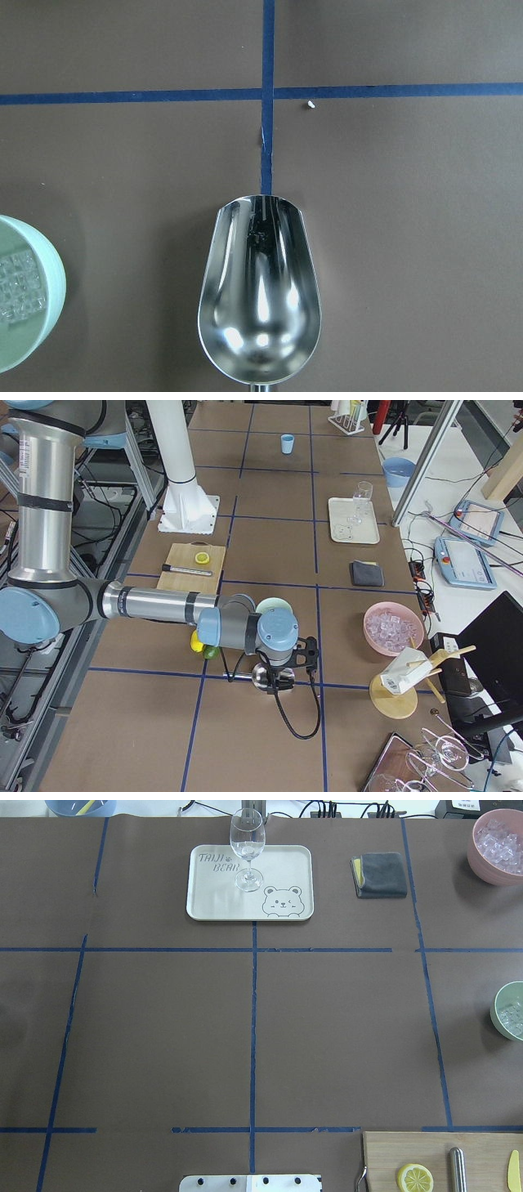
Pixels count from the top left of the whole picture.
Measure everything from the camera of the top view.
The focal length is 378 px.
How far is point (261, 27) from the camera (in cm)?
33.3
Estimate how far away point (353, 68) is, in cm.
32.5
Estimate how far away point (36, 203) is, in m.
0.361
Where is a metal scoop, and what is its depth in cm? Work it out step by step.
Position in the image: (257, 294)
Endpoints: (203, 282), (318, 299)
Span in the image = √((318 − 203)² + (299 − 282)²) = 116 px
Physical span ≈ 9.5 cm
Depth = focal length × physical span ÷ span in the image = 378 × 9.5 ÷ 116 = 31.0 cm
